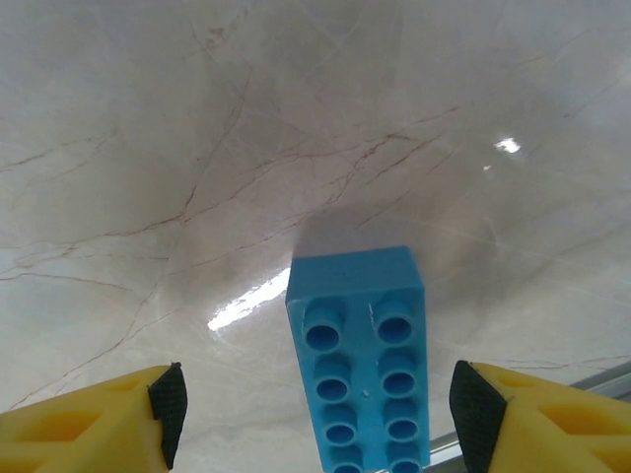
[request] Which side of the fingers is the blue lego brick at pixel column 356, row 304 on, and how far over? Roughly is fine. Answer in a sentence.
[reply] With respect to the gripper tips, the lateral displacement of the blue lego brick at pixel column 356, row 304 is 1 cm to the right.
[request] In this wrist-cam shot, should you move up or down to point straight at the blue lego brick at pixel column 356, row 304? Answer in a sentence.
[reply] From the wrist cam's viewpoint, getting the tool on the blue lego brick at pixel column 356, row 304 means going up.
